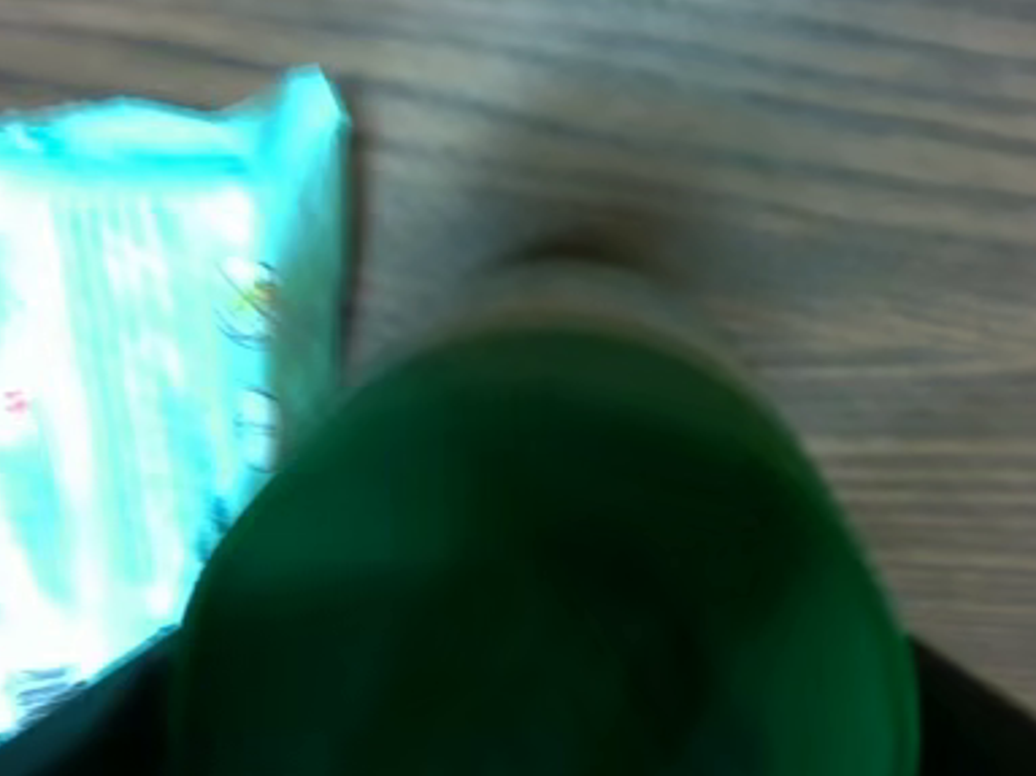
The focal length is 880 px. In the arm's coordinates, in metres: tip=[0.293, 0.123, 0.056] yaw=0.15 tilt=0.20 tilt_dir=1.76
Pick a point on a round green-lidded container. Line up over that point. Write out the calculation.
Round green-lidded container: at (542, 636)
Going straight down, the gripper lands at: (547, 672)
Gap right in the picture ~ 0.000 m
Gap up in the picture ~ 0.014 m
Picture right, in the arm's axes = (cos(yaw), sin(yaw)) = (cos(0.15), sin(0.15)) = (0.989, 0.149)
Picture up, in the arm's axes = (-sin(yaw), cos(yaw)) = (-0.149, 0.989)
Move = gap right * picture right + gap up * picture up = 0.000 * (0.989, 0.149) + 0.014 * (-0.149, 0.989) = (-0.002, 0.014) m
Target = tip + move = (0.293, 0.123) + (-0.002, 0.014) = (0.291, 0.137) m
Distance to move = sqrt((-0.002)**2 + 0.014**2) = 0.014 m
Lined up before moving (within 0.02 m)? 0.014 < 0.02, so yes
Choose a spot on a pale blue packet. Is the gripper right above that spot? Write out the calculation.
Pale blue packet: at (104, 241)
Going straight down, the gripper lands at: (547, 672)
Gap right in the picture ~ -0.065 m
Gap up in the picture ~ 0.042 m
Picture right, in the arm's axes = (cos(yaw), sin(yaw)) = (cos(0.15), sin(0.15)) = (0.989, 0.149)
Picture up, in the arm's axes = (-sin(yaw), cos(yaw)) = (-0.149, 0.989)
Move = gap right * picture right + gap up * picture up = -0.065 * (0.989, 0.149) + 0.042 * (-0.149, 0.989) = (-0.071, 0.032) m
Target = tip + move = (0.293, 0.123) + (-0.071, 0.032) = (0.222, 0.155) m
Distance to move = sqrt((-0.071)**2 + 0.032**2) = 0.078 m
Lined up (within 0.02 m)? 0.078 >= 0.02, so no
